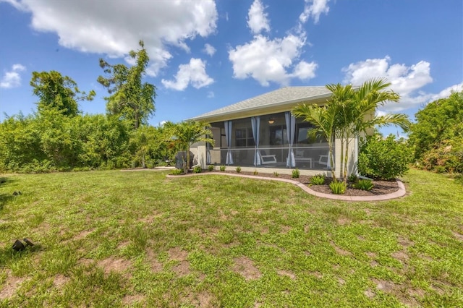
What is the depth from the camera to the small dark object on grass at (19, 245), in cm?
260.0
